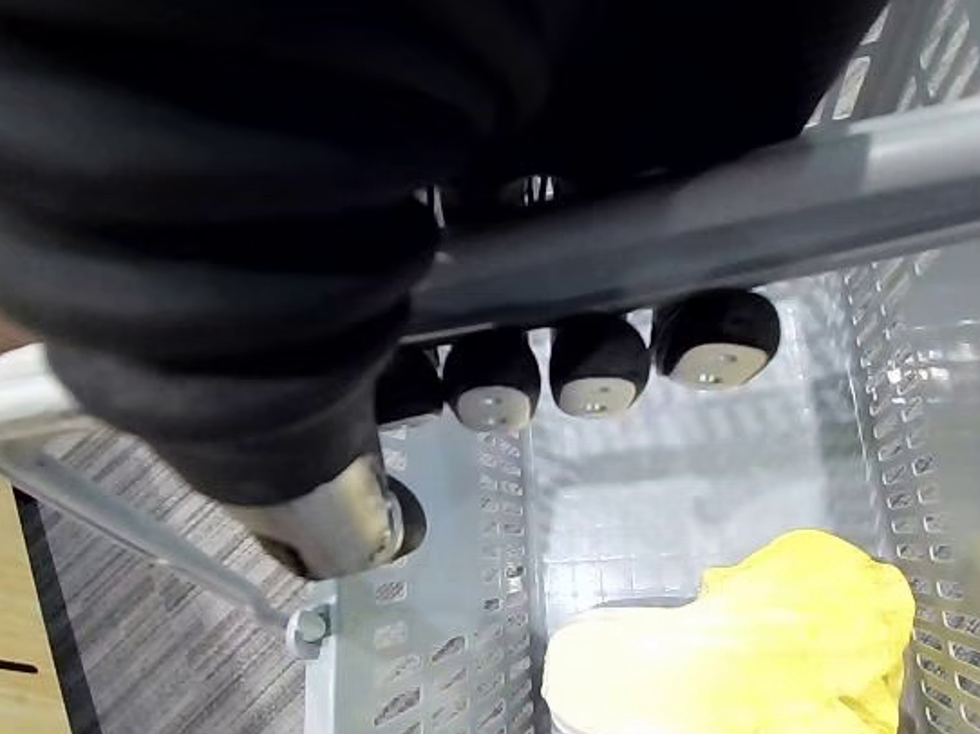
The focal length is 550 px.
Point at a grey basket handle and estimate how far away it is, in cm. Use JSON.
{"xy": [742, 201], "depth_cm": 7.3}
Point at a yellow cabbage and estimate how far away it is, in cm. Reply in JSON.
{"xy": [742, 671], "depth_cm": 26.4}
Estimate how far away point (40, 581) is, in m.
1.026
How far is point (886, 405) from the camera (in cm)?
26.9
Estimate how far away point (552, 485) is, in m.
0.351
